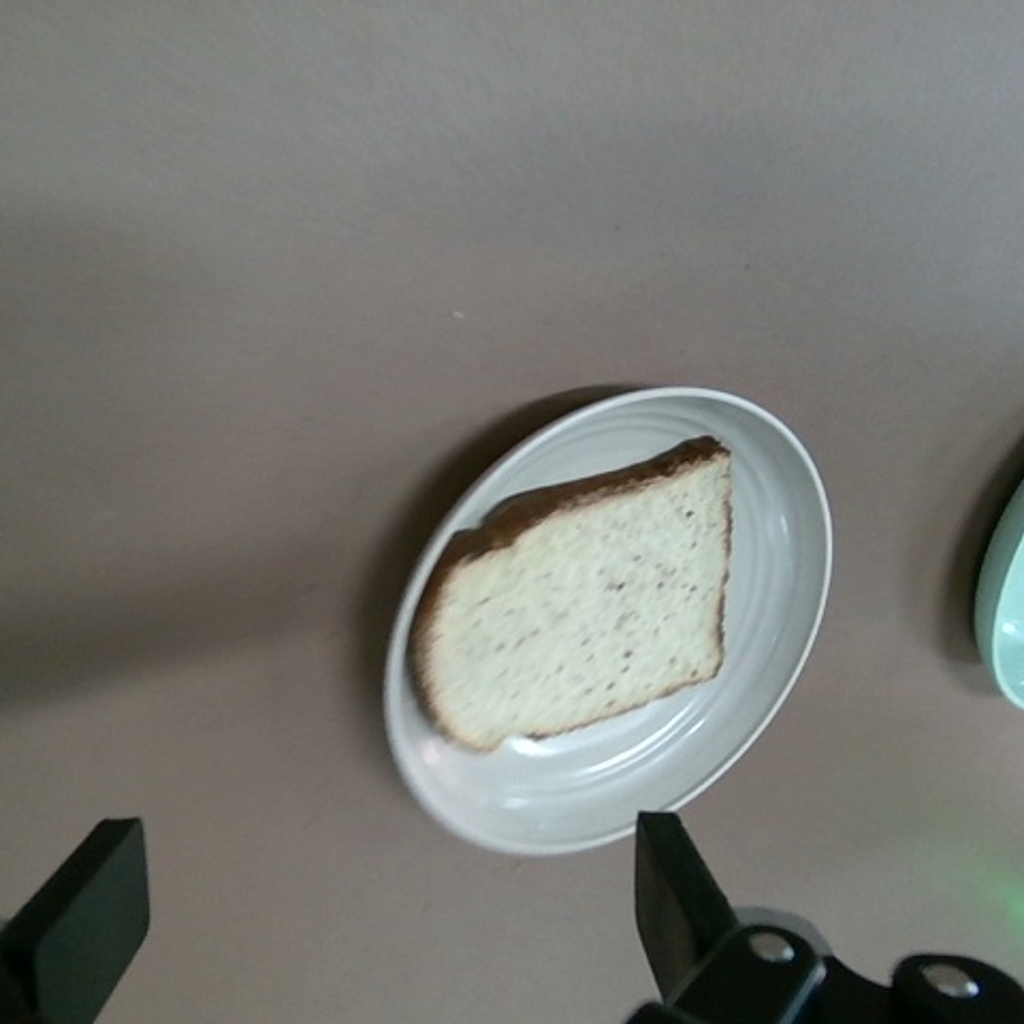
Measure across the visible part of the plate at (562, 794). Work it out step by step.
Physical span ~ 19.8 cm
Edges: (422, 804), (792, 435)
Span in the image = sqrt((792 - 422)**2 + (804 - 435)**2) = 523 px
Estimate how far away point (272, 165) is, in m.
0.234
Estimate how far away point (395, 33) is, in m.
0.234
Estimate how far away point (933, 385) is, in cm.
37.4
